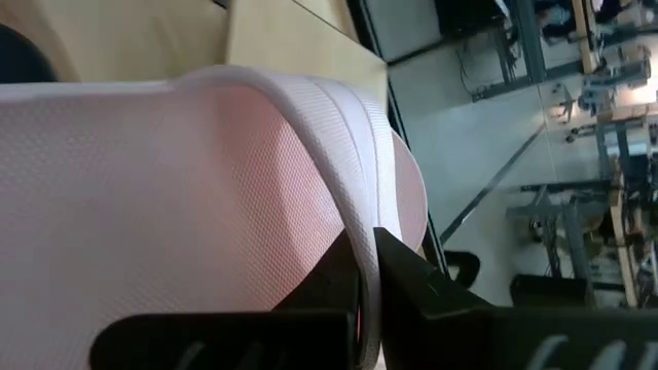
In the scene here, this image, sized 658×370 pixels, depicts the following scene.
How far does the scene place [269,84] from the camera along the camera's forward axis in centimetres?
9.2

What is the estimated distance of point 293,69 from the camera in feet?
0.98

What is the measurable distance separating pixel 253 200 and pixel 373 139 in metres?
0.05

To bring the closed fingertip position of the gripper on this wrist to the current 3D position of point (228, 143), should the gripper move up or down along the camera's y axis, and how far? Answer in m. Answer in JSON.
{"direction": "up", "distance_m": 0.035}

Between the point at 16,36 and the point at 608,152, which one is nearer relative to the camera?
the point at 16,36

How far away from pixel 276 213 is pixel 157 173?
4.5cm

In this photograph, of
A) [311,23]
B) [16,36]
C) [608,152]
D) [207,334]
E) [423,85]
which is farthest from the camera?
[608,152]

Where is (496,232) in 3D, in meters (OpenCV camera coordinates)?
(1.415, 0.401, 2.924)

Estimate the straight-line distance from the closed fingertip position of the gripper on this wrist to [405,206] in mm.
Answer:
71

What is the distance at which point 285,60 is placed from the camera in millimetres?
294

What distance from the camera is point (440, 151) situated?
8.024 feet

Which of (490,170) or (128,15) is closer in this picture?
(128,15)

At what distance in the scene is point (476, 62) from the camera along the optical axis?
2.98 m

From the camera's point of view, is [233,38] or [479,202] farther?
[479,202]

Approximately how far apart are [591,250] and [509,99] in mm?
1674

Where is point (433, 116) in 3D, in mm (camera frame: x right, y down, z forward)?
(713, -517, 2428)

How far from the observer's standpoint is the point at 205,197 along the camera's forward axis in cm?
12.4

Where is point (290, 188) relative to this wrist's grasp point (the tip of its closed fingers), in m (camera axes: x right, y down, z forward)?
(-0.029, -0.018, 0.026)

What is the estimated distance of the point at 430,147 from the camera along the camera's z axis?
2351 mm

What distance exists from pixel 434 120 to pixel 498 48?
1.33 metres

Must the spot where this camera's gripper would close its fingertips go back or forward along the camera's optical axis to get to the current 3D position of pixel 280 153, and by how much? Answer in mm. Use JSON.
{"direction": "forward", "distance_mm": 21}

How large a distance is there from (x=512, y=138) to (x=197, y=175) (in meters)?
3.94

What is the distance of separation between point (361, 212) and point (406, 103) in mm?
2243

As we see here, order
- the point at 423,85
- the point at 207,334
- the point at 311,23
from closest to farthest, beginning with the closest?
the point at 207,334
the point at 311,23
the point at 423,85

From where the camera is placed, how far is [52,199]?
0.10m

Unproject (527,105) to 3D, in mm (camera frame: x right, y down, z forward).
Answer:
(2265, -968, 3893)

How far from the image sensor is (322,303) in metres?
0.06
